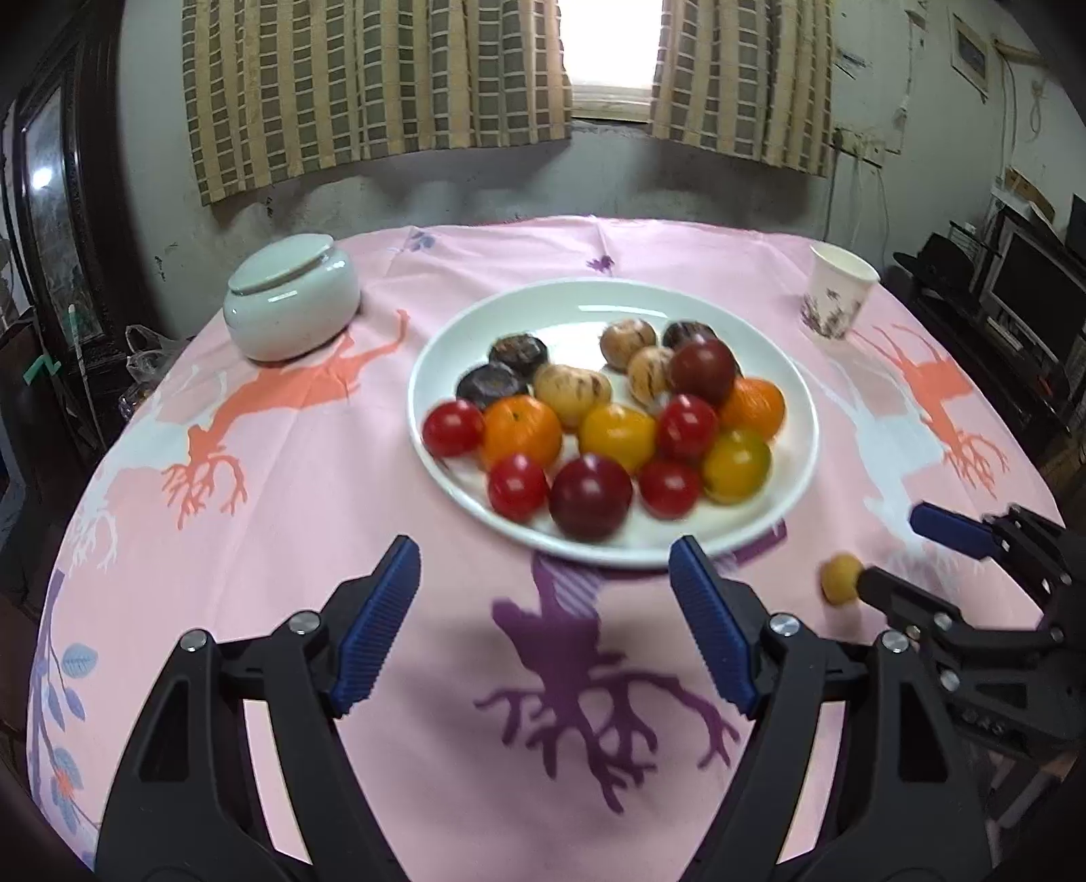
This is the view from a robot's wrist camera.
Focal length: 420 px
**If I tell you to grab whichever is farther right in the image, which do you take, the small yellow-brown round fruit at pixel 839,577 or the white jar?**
The small yellow-brown round fruit.

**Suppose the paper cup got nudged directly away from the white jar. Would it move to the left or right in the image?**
Right.

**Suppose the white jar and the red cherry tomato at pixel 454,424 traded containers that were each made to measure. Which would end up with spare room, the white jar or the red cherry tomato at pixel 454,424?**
The red cherry tomato.

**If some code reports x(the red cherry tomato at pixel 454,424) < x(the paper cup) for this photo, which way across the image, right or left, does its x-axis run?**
Right.

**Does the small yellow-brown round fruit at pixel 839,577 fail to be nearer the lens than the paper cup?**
No.

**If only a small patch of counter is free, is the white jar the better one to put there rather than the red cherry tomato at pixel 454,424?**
No.

